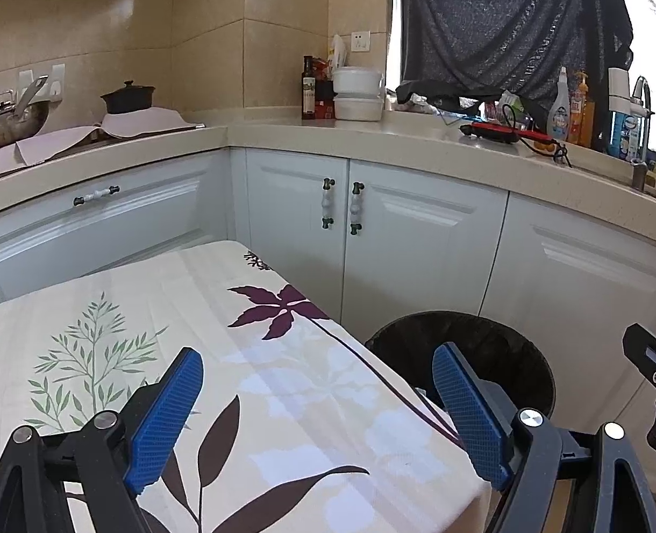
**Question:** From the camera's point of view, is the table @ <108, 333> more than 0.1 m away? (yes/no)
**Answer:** yes

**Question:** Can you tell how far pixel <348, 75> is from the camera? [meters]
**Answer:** 0.981

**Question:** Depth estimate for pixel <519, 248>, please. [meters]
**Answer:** 0.537

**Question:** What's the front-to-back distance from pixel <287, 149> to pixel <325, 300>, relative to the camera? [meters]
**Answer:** 0.137

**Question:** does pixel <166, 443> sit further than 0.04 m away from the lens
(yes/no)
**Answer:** yes

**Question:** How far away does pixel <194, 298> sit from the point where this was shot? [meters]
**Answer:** 0.398

